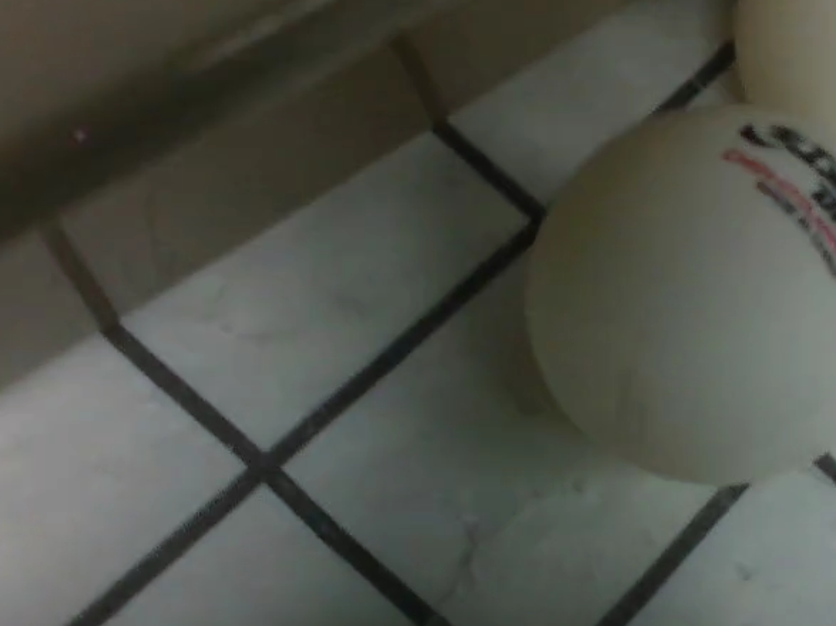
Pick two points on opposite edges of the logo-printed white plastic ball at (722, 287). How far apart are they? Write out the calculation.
Physical size: about 3.7 cm
Edges: (595, 439), (835, 155)
Size in pixels = sqrt((835 - 595)^2 + (439 - 155)^2) = 372 px
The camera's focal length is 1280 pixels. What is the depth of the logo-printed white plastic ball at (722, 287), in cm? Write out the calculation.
Distance = focal length * physical size / size in pixels = 1280 * 3.7 / 372 = 12.7 cm
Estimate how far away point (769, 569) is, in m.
0.15
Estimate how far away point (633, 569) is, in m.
0.15
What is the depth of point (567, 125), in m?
0.17
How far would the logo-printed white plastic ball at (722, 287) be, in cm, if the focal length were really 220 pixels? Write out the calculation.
Distance = focal length * physical size / size in pixels = 220 * 3.7 / 372 = 2.2 cm
